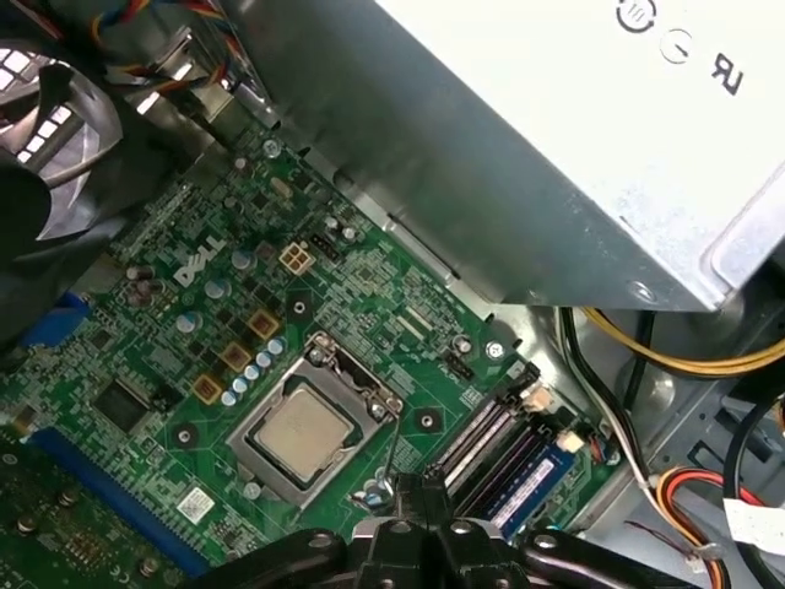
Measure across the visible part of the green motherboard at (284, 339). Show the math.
Physical size ≈ 16.0 cm
Edge pixels: (139, 503), (380, 231)
Size in the image = √((380 − 139)² + (503 − 231)²) = 363 px
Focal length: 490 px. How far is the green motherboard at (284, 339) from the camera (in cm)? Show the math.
Distance from the camera = focal length × physical size ÷ size in the image = 490 × 16.0 ÷ 363 = 21.6 cm
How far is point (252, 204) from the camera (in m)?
0.213
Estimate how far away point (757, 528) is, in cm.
14.9
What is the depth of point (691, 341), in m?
0.233
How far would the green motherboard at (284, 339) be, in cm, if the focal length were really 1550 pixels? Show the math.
Distance from the camera = focal length × physical size ÷ size in the image = 1550 × 16.0 ÷ 363 = 68.3 cm
